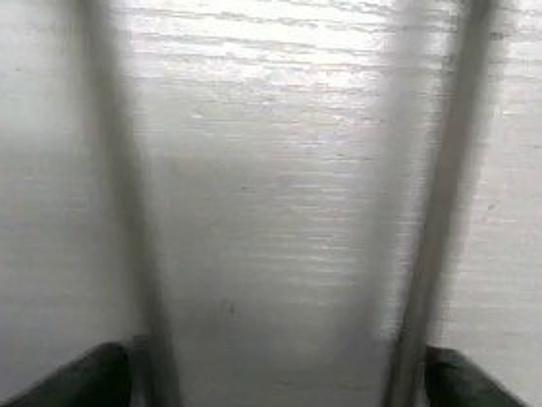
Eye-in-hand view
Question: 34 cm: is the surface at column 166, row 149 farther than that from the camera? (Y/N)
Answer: N.

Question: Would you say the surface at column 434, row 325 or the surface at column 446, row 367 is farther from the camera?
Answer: surface at column 434, row 325

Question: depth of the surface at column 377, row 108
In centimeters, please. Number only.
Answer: 14.8

